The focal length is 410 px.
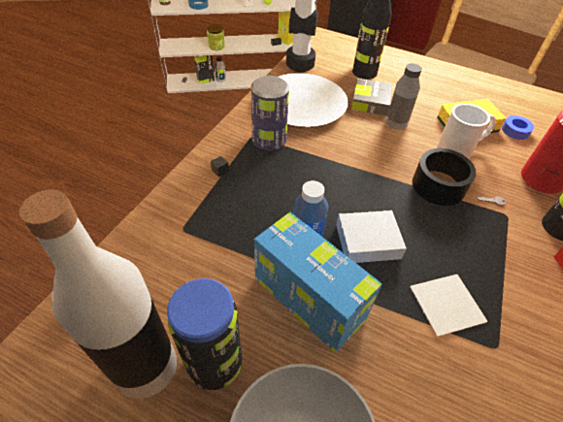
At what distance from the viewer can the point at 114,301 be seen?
33.4 cm

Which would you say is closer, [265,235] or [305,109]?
[265,235]

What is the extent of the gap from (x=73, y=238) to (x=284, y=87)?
19.13 inches

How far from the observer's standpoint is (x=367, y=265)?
60.7 cm

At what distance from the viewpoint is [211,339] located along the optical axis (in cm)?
37.9

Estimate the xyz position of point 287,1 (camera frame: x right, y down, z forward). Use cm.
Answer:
(3.3, -107.0, 208.5)

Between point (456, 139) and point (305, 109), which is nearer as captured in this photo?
point (456, 139)

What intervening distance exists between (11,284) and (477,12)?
6.849 feet

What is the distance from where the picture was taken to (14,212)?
66.38 inches

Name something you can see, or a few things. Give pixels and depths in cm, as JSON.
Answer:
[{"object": "bottle", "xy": [312, 207], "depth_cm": 55.6}, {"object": "box", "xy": [314, 280], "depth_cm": 47.3}, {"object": "plate", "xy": [314, 100], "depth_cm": 87.3}]

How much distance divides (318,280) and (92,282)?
247 millimetres

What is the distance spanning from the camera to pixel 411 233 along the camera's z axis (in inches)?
25.59

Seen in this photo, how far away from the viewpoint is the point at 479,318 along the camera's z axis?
0.553 metres

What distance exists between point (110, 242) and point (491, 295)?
571 millimetres

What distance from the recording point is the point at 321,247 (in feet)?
1.654

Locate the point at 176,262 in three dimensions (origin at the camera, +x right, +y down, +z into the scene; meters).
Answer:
(-0.155, 0.076, 0.601)

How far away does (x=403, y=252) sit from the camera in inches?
23.71

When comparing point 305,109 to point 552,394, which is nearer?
point 552,394
